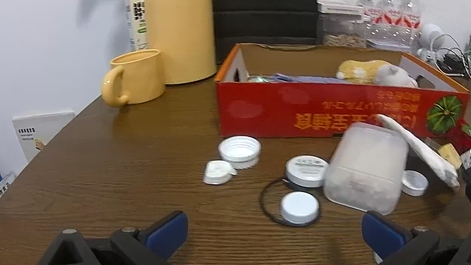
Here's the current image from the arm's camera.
1. Looking from the bottom of the picture upward, is the yellow mug seen earlier than the white cap located at (300, 207)?
no
2. If a lidar swept both from the same distance, which of the yellow mug or the white cap located at (300, 207) would it hit with fewer beams?
the white cap
3. If objects are stored in an array ordered by image column, with index 0 at the left, which gets index 0: the smooth white lid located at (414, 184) or the white cap located at (300, 207)?
the white cap
4. If the camera rolled a full turn around its lens axis, which side of the image would the yellow mug be on, left or right?
left
5. Reading the objects left to right like words in a sentence, does the yellow mug come before or after the smooth white lid?
before
6. Which statement about distance from the camera is false: the smooth white lid is nearer or the yellow mug is nearer?
the yellow mug is nearer
